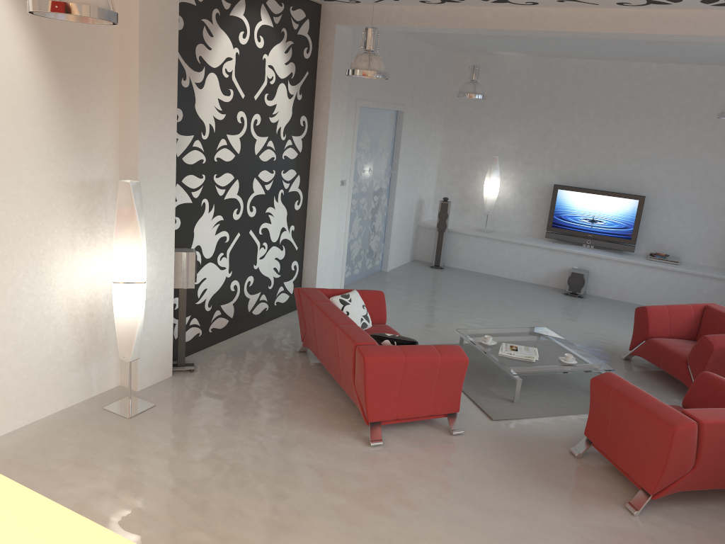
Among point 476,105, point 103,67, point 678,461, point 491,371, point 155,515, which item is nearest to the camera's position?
point 155,515

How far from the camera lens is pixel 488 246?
10316 mm

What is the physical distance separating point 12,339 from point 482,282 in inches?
274

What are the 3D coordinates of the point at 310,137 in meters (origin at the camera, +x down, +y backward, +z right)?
(-1.54, -7.19, -0.60)

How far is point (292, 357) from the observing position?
245 inches

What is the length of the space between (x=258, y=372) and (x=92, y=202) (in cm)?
211

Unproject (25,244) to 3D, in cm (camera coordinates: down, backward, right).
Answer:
(-19, -427, -229)

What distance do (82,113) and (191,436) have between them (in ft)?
8.03

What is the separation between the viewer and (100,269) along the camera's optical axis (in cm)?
487

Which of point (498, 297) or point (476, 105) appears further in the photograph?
point (476, 105)

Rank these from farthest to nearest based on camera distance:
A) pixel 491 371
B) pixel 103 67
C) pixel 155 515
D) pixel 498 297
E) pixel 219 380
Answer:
pixel 498 297 > pixel 491 371 > pixel 219 380 > pixel 103 67 > pixel 155 515

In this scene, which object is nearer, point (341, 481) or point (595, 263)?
point (341, 481)

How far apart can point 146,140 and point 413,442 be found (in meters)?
3.08

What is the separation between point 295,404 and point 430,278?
4892mm

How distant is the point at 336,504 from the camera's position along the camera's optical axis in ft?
13.0

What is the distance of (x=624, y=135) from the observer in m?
9.64

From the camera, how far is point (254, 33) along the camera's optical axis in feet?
19.6

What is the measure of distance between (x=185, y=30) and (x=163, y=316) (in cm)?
239

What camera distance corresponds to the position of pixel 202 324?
6.12 m

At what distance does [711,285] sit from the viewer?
8.93 m

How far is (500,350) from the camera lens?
6039mm

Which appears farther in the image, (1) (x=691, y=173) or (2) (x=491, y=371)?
(1) (x=691, y=173)

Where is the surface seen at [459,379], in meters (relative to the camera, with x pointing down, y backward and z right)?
(0.85, -4.98, 0.77)
